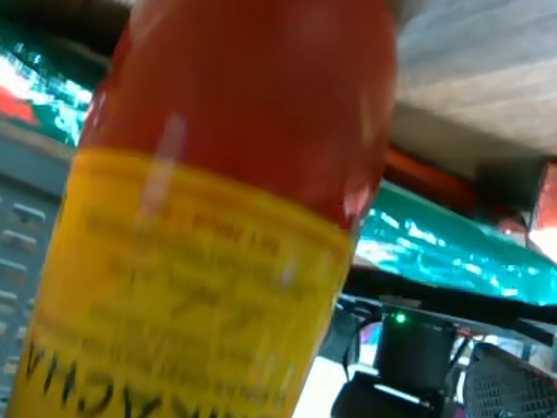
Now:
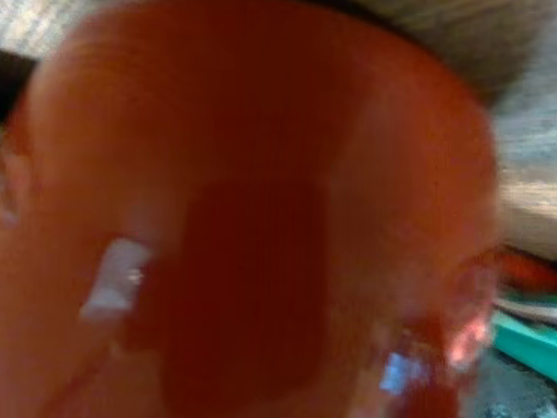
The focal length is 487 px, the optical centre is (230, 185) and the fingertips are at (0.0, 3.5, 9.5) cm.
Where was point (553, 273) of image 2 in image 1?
[473, 192]
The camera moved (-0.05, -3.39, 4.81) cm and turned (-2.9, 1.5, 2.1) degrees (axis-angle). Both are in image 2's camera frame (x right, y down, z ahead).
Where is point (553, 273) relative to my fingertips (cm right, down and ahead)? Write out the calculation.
Same point in image 1: (473, 192)
Lens distortion: small
Corrected for the turn = (473, 192) rotated by (2.9, -1.5, -2.1) degrees = (457, 159)
Shift in y = 159 - 273 = -114 px
Pixels from centre = 159 - 185 = -26 px
Depth = (focal length × move down - pixels from centre × move ahead) / shift = (487 × (-3.39) - (-26) × 4.81) / (-114) = (-1650.93 - (-125.06)) / (-114) = -1525.87 / (-114) = 13.4 cm
Right of the camera = (x - centre x) × depth / focal length = (553 - 230) × 13.4 / 487 = 8.9 cm
Down from the camera = (y - centre y) × depth / focal length = (273 - 185) × 13.4 / 487 = 2.4 cm
Offset = (right, down, depth) - fingertips = (8.9, 2.4, 13.4) - (0.0, 3.5, 9.5) = (8.9, -1.1, 3.9) cm
Would closing now pinch that exact spot? no
